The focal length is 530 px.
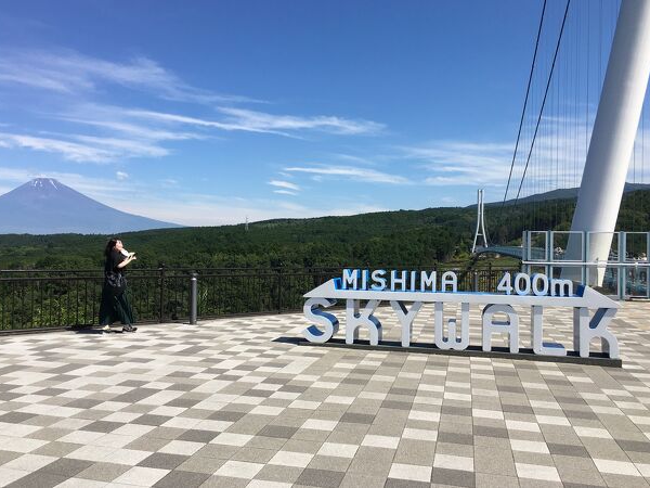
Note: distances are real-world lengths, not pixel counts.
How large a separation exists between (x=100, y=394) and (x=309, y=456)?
298 centimetres

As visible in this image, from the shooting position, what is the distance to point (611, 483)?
3.76m

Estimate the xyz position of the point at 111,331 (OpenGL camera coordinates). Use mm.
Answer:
(-4046, -1650, -10079)

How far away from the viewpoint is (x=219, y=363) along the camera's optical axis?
7596 mm

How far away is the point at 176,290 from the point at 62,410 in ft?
25.1

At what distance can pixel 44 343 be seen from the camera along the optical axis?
9.05 m

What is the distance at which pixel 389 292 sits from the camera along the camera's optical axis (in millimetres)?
8871

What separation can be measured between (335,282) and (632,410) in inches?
194

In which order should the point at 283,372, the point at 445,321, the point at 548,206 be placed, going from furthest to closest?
1. the point at 548,206
2. the point at 445,321
3. the point at 283,372

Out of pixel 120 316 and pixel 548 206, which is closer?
pixel 120 316

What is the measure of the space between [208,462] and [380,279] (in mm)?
5453

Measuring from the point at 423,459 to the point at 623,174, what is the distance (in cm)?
1795

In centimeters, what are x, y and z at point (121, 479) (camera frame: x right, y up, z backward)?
(-143, -165, -374)

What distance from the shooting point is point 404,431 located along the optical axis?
15.9 ft

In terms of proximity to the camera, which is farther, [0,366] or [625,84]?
[625,84]

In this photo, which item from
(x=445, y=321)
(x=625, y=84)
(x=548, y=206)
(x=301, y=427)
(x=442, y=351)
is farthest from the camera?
(x=548, y=206)

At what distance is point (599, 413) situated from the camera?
18.0 ft

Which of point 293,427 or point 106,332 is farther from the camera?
point 106,332

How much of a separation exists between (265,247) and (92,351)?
37.4m

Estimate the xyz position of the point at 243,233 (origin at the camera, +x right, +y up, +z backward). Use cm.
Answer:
(-990, 124, -6448)

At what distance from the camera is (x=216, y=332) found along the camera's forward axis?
1041 cm

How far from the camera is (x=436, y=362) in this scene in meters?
7.90

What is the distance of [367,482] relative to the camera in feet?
12.3
